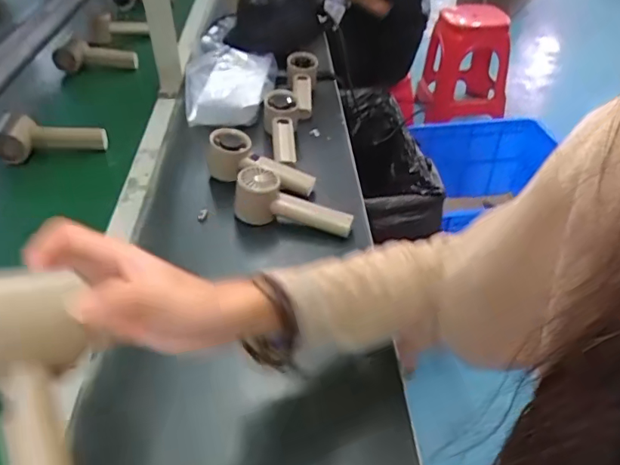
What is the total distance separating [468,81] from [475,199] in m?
0.851

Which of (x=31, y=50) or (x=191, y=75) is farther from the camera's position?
(x=31, y=50)

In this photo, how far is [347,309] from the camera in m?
0.407

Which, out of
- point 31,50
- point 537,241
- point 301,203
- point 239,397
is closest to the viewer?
point 537,241

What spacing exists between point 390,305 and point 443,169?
132.5 centimetres

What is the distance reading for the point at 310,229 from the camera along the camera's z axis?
669 mm

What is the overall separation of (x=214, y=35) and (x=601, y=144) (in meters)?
0.896

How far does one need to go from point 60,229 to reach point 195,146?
527mm

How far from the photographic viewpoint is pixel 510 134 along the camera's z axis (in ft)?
5.471

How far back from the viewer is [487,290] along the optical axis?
0.341 metres

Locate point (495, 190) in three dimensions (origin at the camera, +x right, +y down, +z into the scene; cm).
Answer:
(63.9, -14.5, 176.2)

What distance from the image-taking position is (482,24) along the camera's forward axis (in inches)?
81.69

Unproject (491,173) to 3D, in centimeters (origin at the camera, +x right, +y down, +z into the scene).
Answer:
(61.6, -19.8, 172.6)

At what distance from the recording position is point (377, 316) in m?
0.421

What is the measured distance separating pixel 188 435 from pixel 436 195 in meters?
0.681

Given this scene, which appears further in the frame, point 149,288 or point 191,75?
point 191,75

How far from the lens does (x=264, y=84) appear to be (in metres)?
0.879

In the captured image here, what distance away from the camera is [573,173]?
275 millimetres

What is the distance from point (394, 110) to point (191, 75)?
556mm

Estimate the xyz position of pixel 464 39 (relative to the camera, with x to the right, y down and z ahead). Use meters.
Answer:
(0.674, -0.844, 2.233)

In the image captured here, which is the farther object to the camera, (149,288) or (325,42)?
(325,42)

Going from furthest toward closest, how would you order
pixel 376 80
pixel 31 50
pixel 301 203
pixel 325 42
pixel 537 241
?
pixel 376 80, pixel 31 50, pixel 325 42, pixel 301 203, pixel 537 241

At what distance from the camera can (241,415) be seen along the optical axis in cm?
47.3
